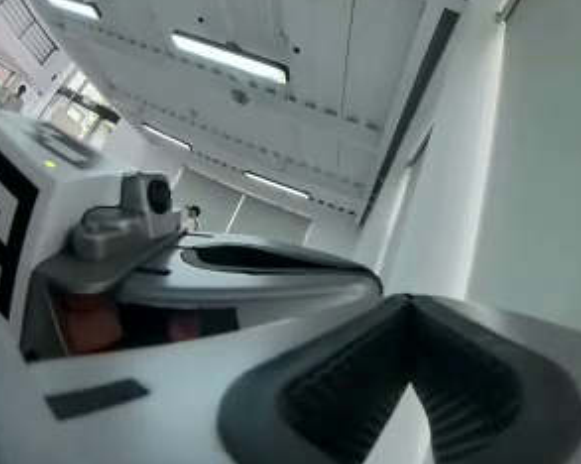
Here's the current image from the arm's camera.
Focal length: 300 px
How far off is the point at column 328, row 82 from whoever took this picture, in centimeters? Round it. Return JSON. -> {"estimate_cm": 239}
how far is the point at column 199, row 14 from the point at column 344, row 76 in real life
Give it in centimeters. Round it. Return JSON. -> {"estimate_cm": 140}
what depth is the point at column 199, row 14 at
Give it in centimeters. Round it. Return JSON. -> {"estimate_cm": 230}
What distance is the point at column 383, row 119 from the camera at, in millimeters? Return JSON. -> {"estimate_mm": 2536}
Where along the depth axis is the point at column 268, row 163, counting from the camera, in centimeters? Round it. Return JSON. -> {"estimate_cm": 477}
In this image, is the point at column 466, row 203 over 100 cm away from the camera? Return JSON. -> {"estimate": false}
